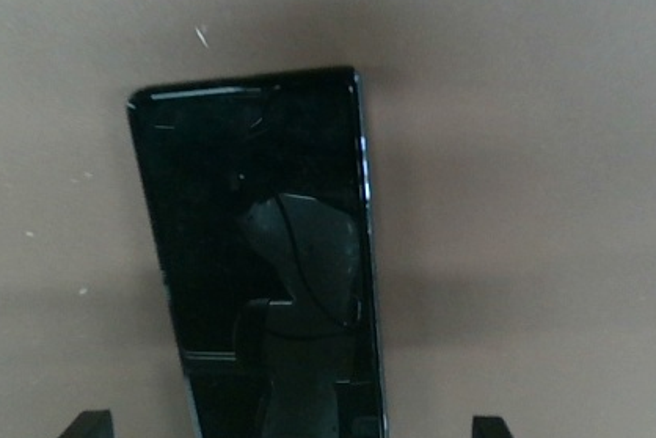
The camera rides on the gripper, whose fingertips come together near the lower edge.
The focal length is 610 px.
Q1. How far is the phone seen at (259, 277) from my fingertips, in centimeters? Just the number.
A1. 5.2

